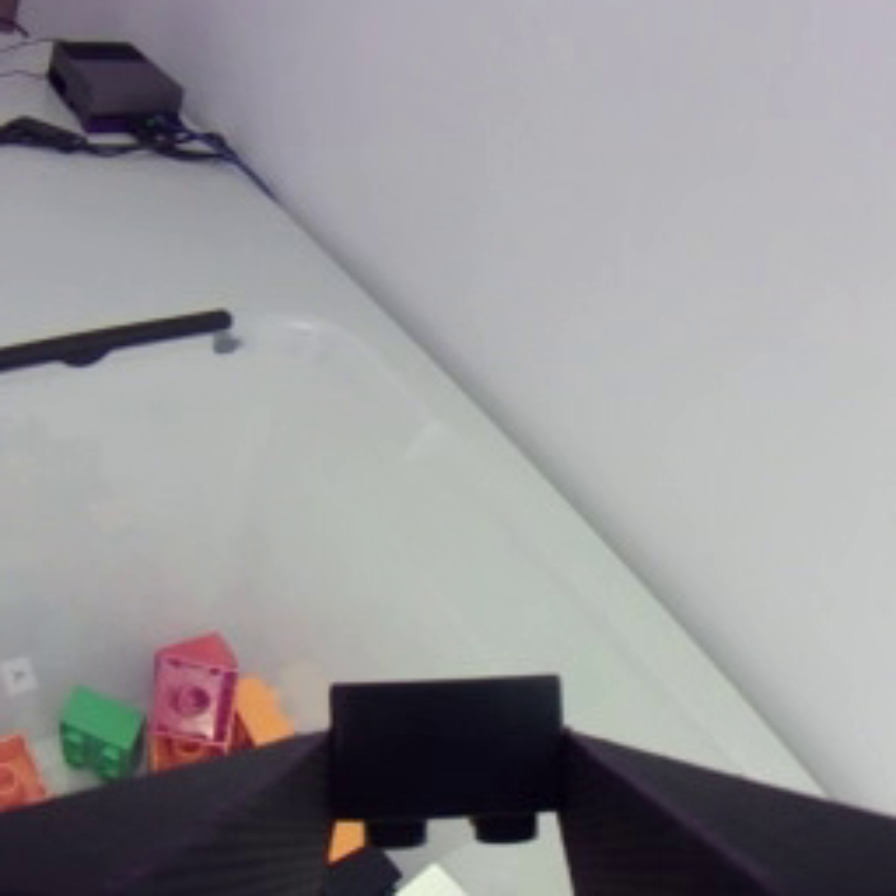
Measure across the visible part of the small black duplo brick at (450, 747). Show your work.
Real span ≈ 1.8 cm
Edge pixels: (447, 679), (453, 815)
Span in pixels = sqrt((453 - 447)^2 + (815 - 679)^2) = 136 px
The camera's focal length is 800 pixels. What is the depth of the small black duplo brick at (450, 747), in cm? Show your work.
Depth = focal length * real span / span in pixels = 800 * 1.8 / 136 = 10.6 cm
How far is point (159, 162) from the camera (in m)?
0.739
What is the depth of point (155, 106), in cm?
77.0
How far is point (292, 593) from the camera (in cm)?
29.8
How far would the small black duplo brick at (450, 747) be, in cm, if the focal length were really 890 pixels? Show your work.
Depth = focal length * real span / span in pixels = 890 * 1.8 / 136 = 11.8 cm
